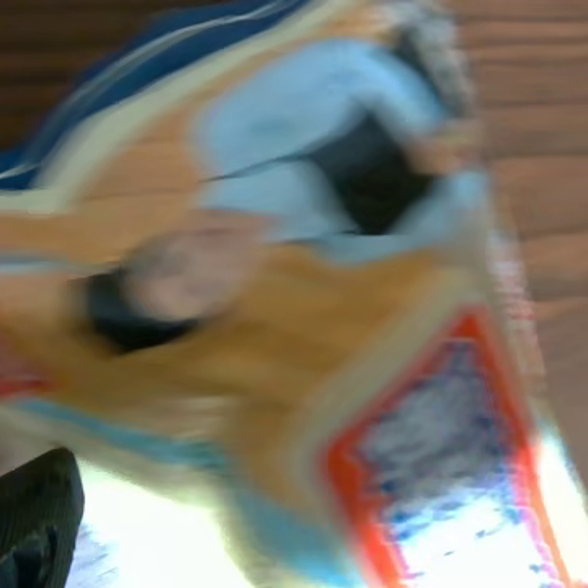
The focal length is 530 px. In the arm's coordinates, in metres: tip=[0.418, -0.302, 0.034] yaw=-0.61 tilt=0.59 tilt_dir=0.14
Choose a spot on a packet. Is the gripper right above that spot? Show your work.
Packet: at (195, 291)
Going straight down, the gripper lands at: (259, 422)
Offset right in the picture ≈ -0.016 m
Offset up in the picture ≈ 0.033 m
Picture right, in the arm's axes = (cos(yaw), sin(yaw)) = (cos(-0.61), sin(-0.61)) = (0.820, -0.573)
Picture up, in the arm's axes = (-sin(yaw), cos(yaw)) = (0.573, 0.820)
Move = offset right × picture right + offset up × picture up = -0.016 × (0.820, -0.573) + 0.033 × (0.573, 0.820) = (0.006, 0.036) m
Target = tip + move = (0.418, -0.302) + (0.006, 0.036) = (0.424, -0.266) m
Distance to move = √(0.006² + 0.036²) = 0.036 m
Lined up (within 0.02 m)? 0.036 ≥ 0.02, so no
